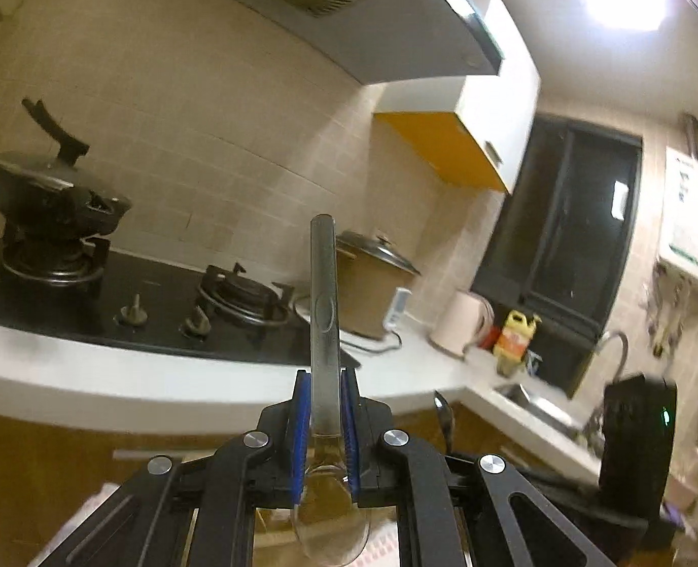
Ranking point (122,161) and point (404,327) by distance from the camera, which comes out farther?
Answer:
point (404,327)
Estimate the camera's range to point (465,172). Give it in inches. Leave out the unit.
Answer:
45.0
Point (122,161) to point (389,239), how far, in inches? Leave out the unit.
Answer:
39.4
